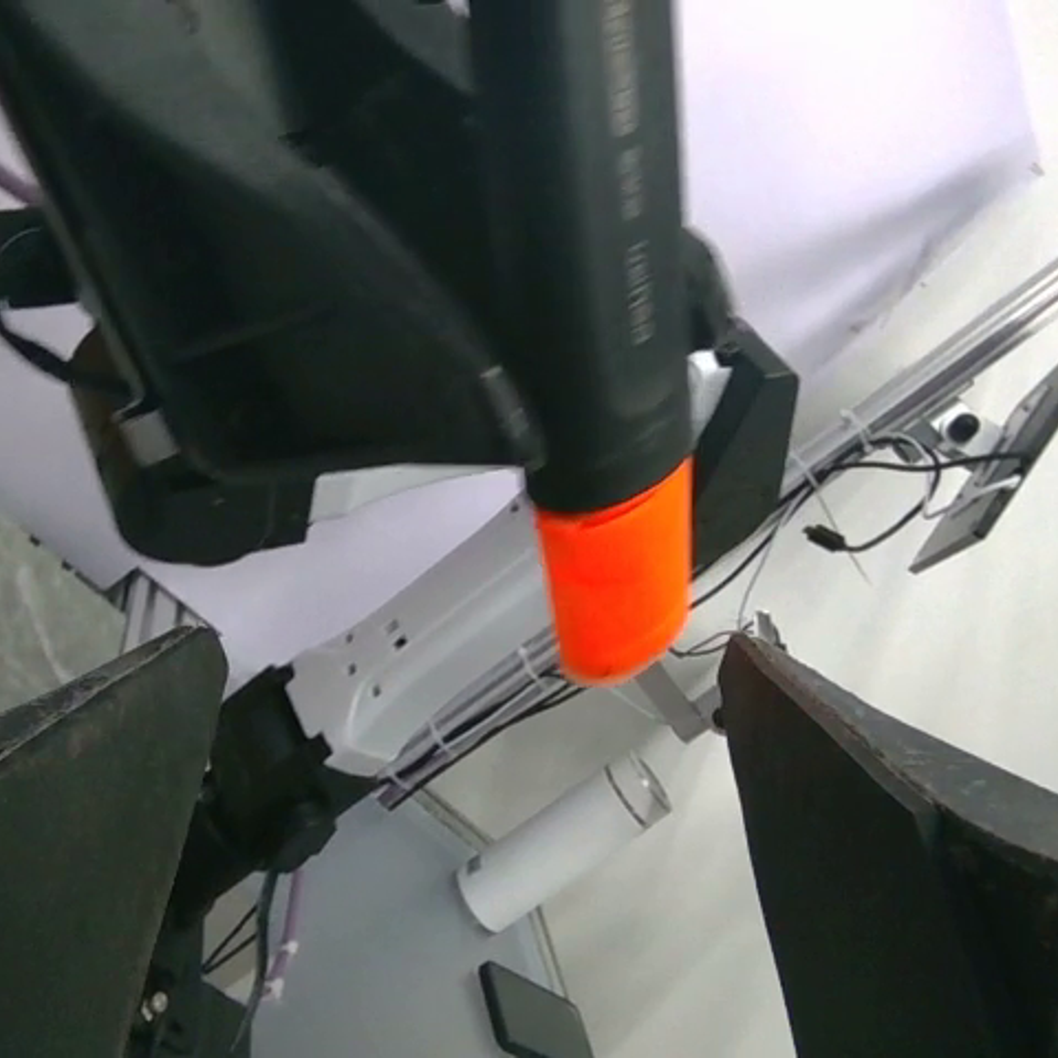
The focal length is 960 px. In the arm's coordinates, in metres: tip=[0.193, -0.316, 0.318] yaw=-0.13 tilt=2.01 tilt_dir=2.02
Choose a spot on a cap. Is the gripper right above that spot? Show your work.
Cap: at (613, 569)
Where the gripper would land: left of the image
Error right in the image: about 0.001 m
Error up in the image: about -0.018 m
Image right, in the arm's axes = (cos(yaw), sin(yaw)) = (cos(-0.13), sin(-0.13)) = (0.992, -0.130)
Image up, in the arm's axes = (-sin(yaw), cos(yaw)) = (0.130, 0.992)
Move = error right * image right + error up * image up = 0.001 * (0.992, -0.130) + (-0.018) * (0.130, 0.992) = (-0.001, -0.018) m
Target = tip + move = (0.193, -0.316) + (-0.001, -0.018) = (0.192, -0.334) m
Length of the move = sqrt((-0.001)^2 + (-0.018)^2) = 0.018 m
Lined up (within 0.02 m)? 0.018 < 0.02, so yes
